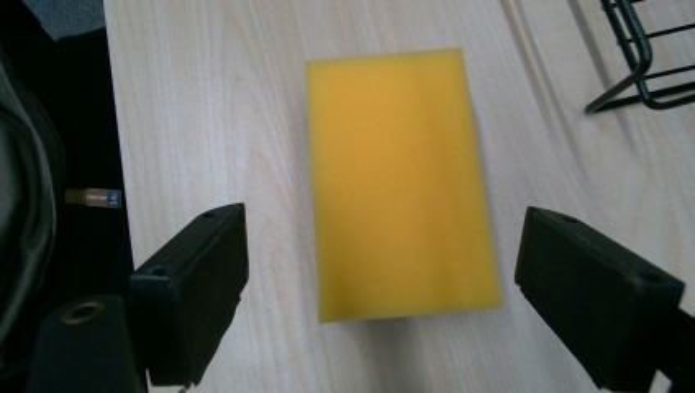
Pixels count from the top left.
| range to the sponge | 0.14 meters |
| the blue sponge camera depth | not found |
